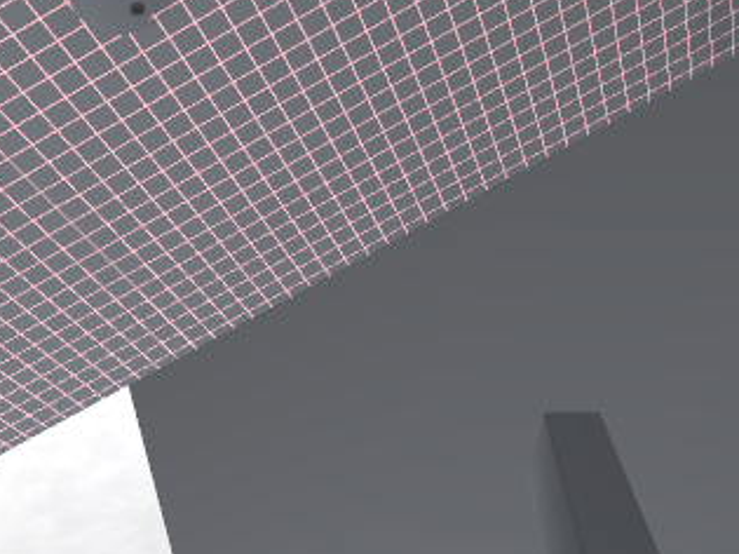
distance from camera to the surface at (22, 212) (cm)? The distance between the lens and the surface at (22, 212) is 27.2 cm.
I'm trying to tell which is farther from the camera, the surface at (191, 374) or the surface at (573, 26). Comparing the surface at (573, 26) and the surface at (191, 374), the more distant object is the surface at (191, 374).
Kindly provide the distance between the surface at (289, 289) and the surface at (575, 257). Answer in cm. The distance separating the surface at (289, 289) and the surface at (575, 257) is roughly 37.7 cm.
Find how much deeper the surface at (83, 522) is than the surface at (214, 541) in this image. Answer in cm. The depth of the surface at (83, 522) exceeds that of the surface at (214, 541) by 104.4 cm.
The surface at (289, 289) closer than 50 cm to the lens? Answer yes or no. yes
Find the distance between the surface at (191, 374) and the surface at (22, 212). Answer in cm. Measured in 3D, the distance from the surface at (191, 374) to the surface at (22, 212) is 47.1 cm.
